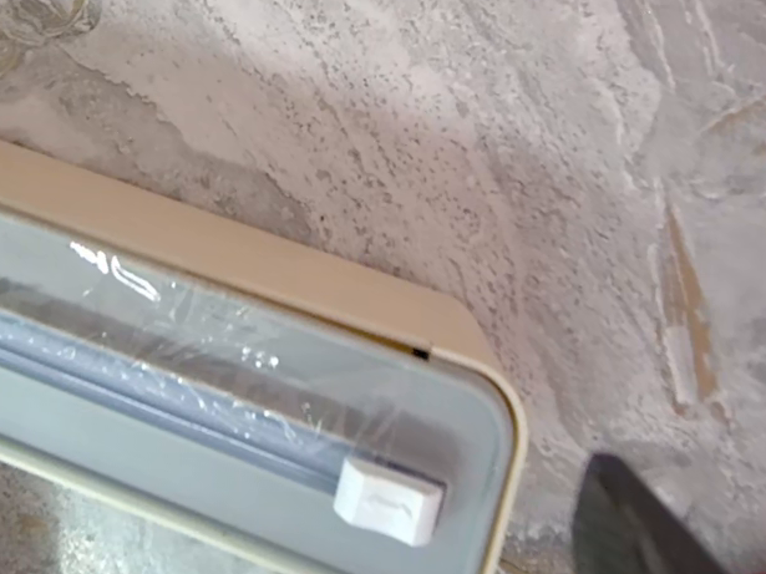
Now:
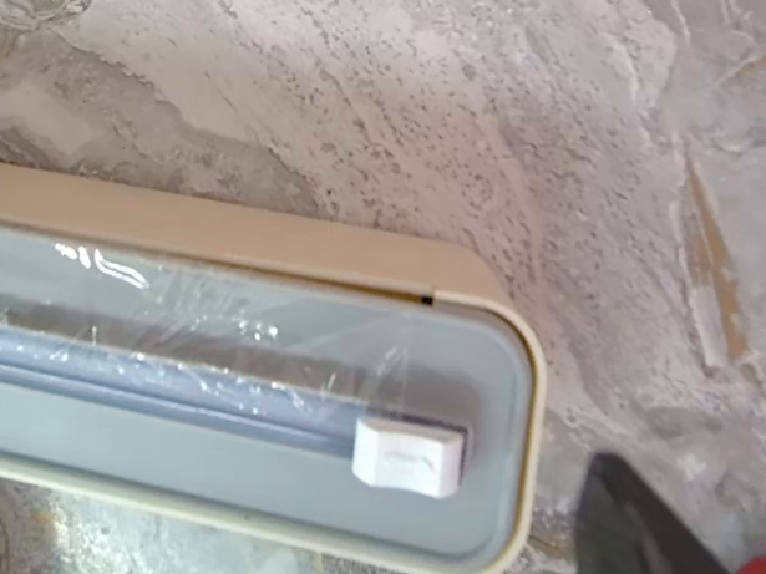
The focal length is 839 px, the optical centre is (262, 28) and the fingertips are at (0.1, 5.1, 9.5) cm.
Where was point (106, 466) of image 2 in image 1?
[101, 465]
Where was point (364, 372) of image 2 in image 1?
[355, 415]
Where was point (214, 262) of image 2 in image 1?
[223, 286]
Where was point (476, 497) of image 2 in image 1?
[448, 547]
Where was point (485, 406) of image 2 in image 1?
[465, 463]
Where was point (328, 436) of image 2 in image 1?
[315, 470]
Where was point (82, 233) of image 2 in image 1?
[99, 236]
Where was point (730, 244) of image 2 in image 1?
[704, 287]
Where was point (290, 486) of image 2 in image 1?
[275, 512]
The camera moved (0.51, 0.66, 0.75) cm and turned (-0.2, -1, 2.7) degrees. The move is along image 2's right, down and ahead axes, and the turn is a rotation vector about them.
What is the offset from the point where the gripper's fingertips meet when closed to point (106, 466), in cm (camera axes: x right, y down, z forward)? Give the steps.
Match in image 1: (101, 465)
Lens distortion: small
Without the rotation = (101, 465) rotated by (0.2, 1, -2.7) degrees = (137, 467)
Parallax in x = 137 − 106 = 31 px
Pixels from centre = 137 − 262 = -125 px
Depth = (focal length × move right − pixels from centre × move ahead) ÷ parallax = (839 × 0.51 − (-125) × 0.75) ÷ 31 = (427.89 − (-93.75)) ÷ 31 = 521.64 ÷ 31 = 16.8 cm
Right of the camera ≈ -3.1 cm
Down from the camera ≈ 8.2 cm
Offset = (right, down, depth) − fingertips = (-3.1, 8.2, 16.8) − (0.1, 5.1, 9.5) = (-3.2, 3.1, 7.3) cm
Between the fingers? no
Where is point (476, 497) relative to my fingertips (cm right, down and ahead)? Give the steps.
Match in image 1: (448, 547)
Lens distortion: small, but non-square pixels can throw off triangulation
Depth ≈ 16.5 cm
Right of the camera ≈ 4.2 cm
Down from the camera ≈ 8.6 cm
Offset = (right, down, depth) − fingertips = (4.2, 8.6, 16.5) − (0.1, 5.1, 9.5) = (4.1, 3.5, 7.0) cm
Between the fingers? no
